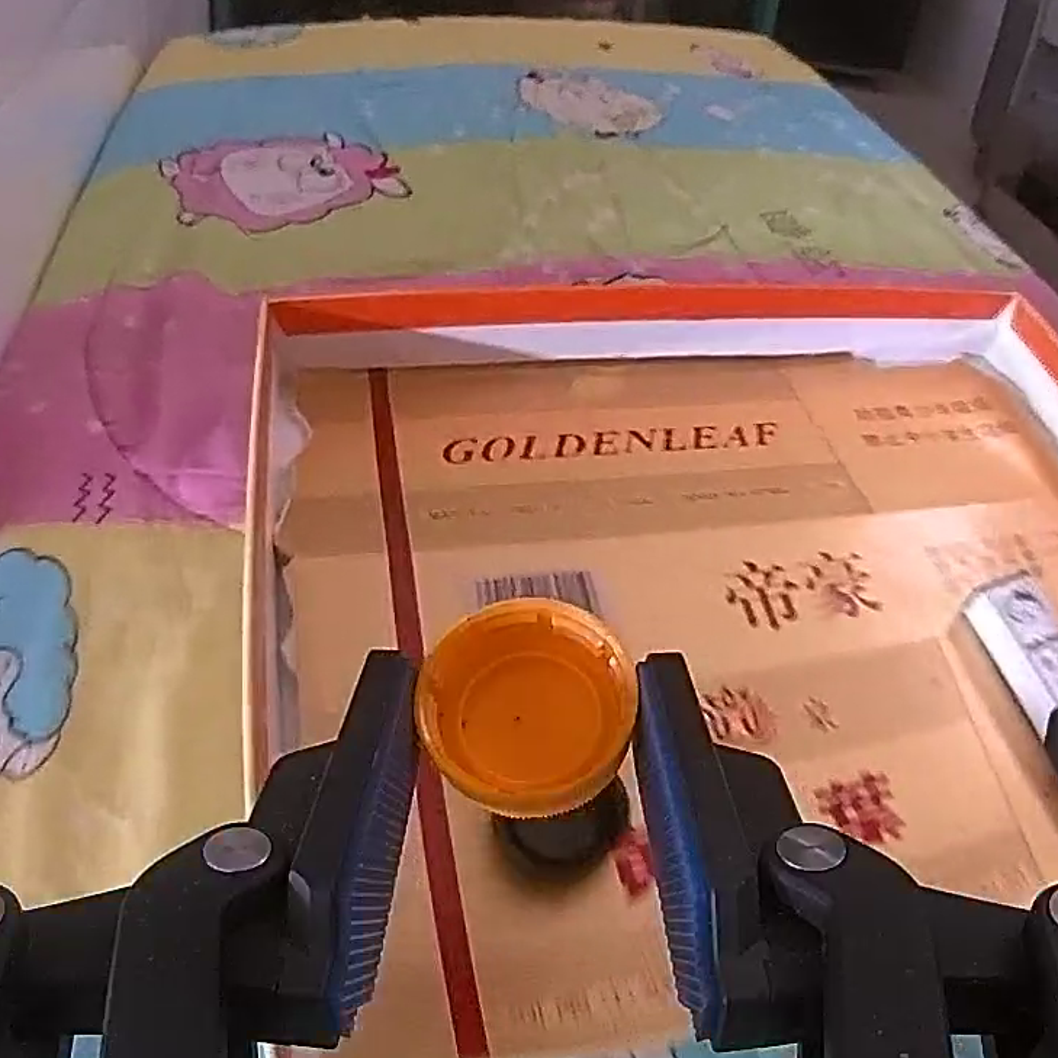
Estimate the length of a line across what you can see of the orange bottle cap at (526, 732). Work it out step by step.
Real span ≈ 3.2 cm
Endpoints: (526, 598), (526, 820)
Span in pixels = 820 - 598 = 222 px
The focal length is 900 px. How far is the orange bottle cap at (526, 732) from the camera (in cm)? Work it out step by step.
Distance from the camera = focal length · real span / span in pixels = 900 · 3.2 / 222 = 13.0 cm
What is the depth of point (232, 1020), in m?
0.061
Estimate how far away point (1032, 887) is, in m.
0.185
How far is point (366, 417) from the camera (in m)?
0.288
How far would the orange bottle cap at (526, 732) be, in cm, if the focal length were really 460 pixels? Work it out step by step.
Distance from the camera = focal length · real span / span in pixels = 460 · 3.2 / 222 = 6.6 cm
